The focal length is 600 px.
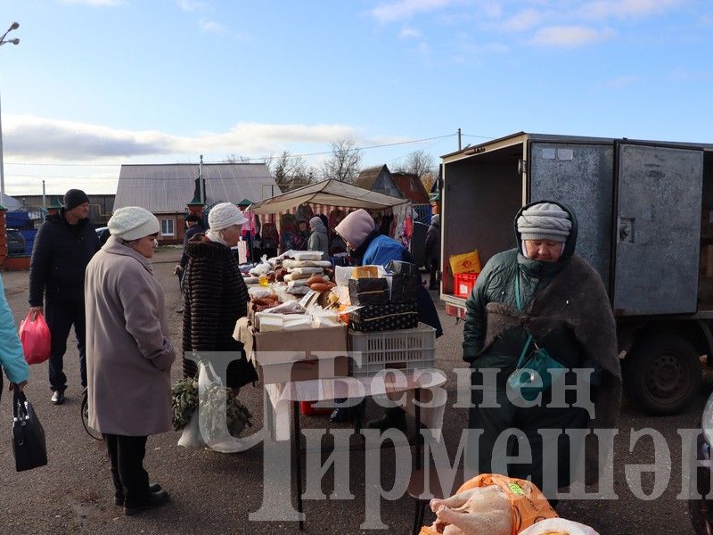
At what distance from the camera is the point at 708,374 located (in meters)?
7.10

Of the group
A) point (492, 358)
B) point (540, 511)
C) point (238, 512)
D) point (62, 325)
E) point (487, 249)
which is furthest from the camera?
point (487, 249)

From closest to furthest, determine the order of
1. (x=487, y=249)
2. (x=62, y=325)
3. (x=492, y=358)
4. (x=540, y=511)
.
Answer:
(x=540, y=511)
(x=492, y=358)
(x=62, y=325)
(x=487, y=249)

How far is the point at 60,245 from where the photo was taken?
5.52 metres

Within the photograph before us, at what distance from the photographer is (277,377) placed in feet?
11.3

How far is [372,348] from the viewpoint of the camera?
138 inches

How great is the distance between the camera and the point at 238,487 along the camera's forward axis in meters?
4.09

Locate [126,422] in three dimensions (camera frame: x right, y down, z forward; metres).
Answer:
(-1.37, 0.92, 3.53)

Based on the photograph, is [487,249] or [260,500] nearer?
[260,500]

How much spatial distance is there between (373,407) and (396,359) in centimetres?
235

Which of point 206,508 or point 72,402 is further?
point 72,402

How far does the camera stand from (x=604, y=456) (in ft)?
10.9

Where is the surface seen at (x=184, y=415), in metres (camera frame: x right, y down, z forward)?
(-1.28, 1.10, 4.44)

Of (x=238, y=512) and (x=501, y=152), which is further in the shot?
(x=501, y=152)

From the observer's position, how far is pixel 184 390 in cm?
446

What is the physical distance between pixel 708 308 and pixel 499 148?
8.73 ft

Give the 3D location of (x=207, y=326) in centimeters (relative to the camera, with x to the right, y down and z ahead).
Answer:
(-109, 43, 437)

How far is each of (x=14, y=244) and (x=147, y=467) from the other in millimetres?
20039

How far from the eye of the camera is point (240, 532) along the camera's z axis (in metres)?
3.49

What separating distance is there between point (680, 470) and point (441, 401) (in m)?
2.09

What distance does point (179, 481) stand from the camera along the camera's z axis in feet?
13.7

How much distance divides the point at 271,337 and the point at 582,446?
1.73 m

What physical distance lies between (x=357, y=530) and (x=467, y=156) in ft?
12.5
